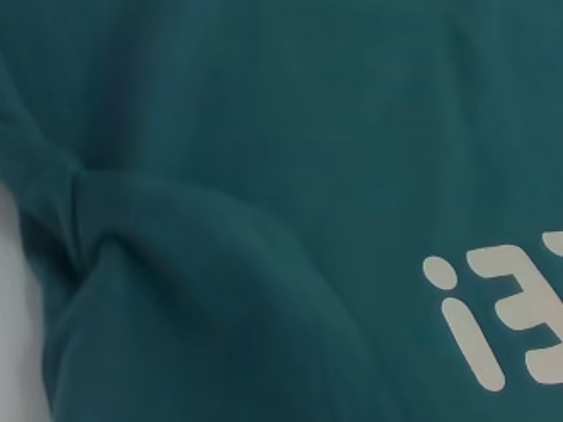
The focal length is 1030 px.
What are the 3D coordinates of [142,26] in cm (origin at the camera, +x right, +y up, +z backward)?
(-4.9, 6.6, -36.8)

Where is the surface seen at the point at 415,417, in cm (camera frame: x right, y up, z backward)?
(3.9, -6.0, -30.1)

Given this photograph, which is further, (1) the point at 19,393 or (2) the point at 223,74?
(2) the point at 223,74

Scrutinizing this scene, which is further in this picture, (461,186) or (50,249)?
(461,186)

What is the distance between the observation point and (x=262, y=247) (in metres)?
0.312

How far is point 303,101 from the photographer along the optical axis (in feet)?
1.237

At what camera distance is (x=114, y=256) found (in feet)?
0.942

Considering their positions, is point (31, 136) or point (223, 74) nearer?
point (31, 136)

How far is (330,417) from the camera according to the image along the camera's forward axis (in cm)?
28.3

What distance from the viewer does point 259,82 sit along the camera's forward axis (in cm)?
37.3

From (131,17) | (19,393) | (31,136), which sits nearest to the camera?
(19,393)

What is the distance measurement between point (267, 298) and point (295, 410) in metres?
0.034

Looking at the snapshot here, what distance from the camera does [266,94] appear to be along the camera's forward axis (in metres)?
0.371

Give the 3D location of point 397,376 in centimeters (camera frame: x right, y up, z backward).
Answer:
(3.5, -5.0, -30.9)

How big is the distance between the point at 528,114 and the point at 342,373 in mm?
180

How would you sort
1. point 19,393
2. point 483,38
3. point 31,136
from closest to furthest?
point 19,393, point 31,136, point 483,38

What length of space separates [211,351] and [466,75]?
0.654 feet

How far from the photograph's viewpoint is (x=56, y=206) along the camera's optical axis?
29.1cm

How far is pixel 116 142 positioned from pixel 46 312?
68mm

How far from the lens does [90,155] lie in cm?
32.2

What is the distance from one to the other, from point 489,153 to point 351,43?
0.230 ft

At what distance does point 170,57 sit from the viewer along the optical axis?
1.190ft

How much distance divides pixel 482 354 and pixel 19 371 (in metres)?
0.144
